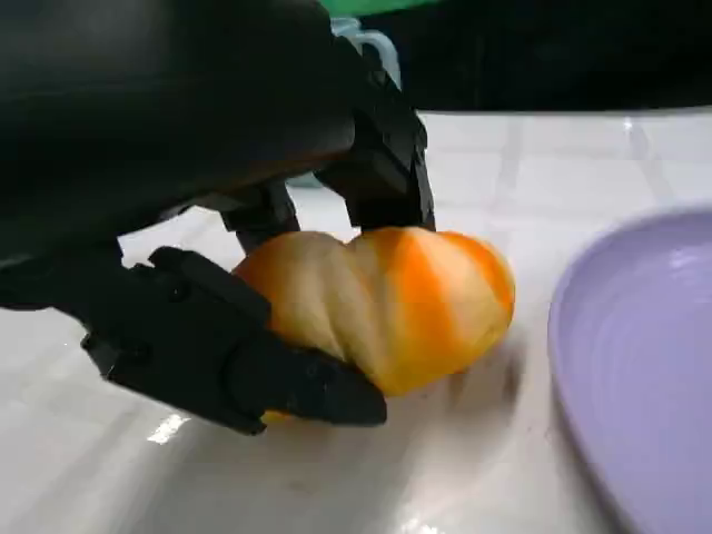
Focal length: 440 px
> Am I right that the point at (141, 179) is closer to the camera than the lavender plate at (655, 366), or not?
yes
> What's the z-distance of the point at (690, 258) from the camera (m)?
0.185 meters
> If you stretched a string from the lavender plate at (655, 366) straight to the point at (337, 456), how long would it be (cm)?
11.5 centimeters
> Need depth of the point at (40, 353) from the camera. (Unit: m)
0.201 meters
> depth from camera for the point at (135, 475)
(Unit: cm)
14.6 centimeters
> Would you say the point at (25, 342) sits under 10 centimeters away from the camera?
no
